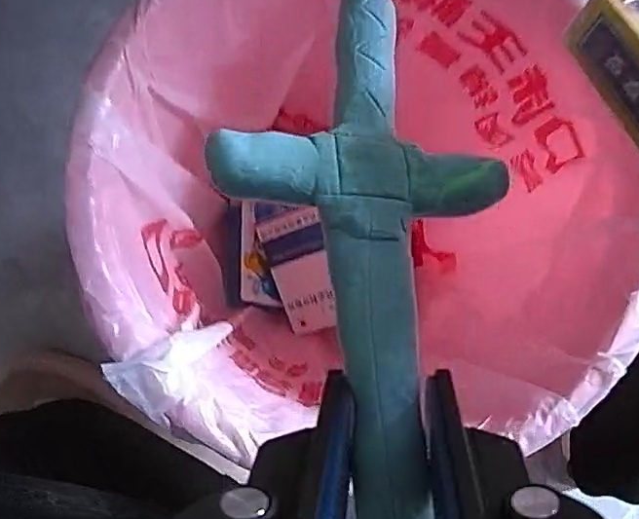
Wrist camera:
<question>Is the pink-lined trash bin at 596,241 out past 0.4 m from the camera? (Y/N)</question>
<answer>N.</answer>
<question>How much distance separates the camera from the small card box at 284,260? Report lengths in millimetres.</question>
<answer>416</answer>
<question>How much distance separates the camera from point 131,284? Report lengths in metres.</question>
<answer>0.23</answer>
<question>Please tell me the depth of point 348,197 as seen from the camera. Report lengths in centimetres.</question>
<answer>12</answer>
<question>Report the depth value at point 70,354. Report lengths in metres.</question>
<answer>0.46</answer>
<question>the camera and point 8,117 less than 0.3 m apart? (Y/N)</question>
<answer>N.</answer>
